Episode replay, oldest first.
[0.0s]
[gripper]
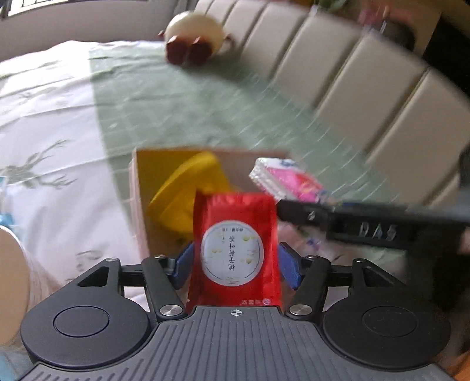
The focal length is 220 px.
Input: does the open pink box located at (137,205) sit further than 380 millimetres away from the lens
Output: no
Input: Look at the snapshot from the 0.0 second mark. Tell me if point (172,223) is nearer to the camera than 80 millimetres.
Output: no
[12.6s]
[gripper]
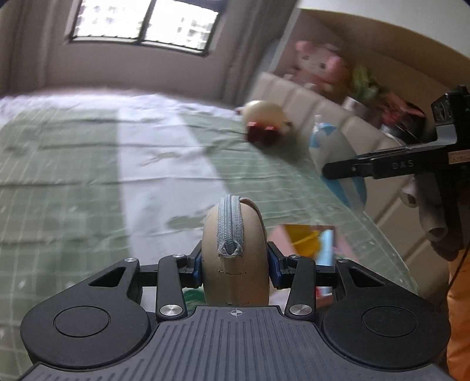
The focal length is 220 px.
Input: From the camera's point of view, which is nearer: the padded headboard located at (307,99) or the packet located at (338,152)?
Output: the packet
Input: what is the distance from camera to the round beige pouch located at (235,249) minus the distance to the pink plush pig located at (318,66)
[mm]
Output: -1037 millimetres
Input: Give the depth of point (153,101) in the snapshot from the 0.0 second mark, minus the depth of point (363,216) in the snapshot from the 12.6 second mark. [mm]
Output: -353 millimetres
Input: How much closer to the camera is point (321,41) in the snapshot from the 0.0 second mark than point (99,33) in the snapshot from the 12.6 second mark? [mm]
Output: 739 millimetres
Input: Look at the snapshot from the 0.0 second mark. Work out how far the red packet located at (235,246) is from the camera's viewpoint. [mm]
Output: 129 millimetres
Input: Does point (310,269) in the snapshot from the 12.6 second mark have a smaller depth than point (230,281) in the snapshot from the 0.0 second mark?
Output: yes
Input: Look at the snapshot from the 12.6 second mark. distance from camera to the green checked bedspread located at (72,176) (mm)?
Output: 448 millimetres
